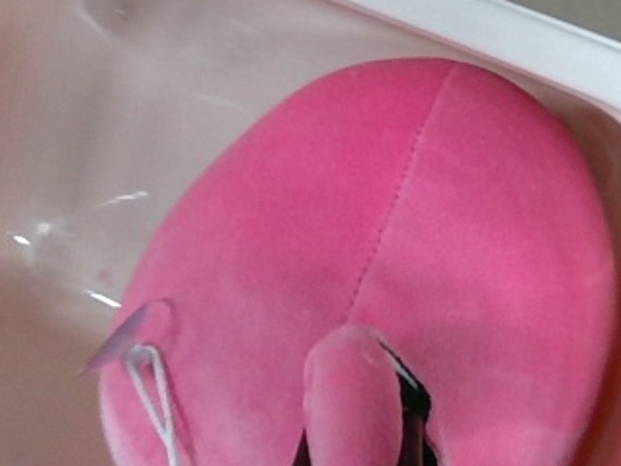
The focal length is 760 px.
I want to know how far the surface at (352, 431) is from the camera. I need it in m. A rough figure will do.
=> 0.13 m
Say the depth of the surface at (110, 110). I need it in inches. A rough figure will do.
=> 14 in
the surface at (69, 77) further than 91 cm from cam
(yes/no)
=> No
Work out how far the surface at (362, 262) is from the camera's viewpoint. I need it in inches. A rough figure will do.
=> 7 in
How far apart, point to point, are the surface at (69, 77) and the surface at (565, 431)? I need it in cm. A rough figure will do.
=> 28 cm
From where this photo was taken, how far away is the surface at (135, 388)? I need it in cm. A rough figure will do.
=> 19 cm
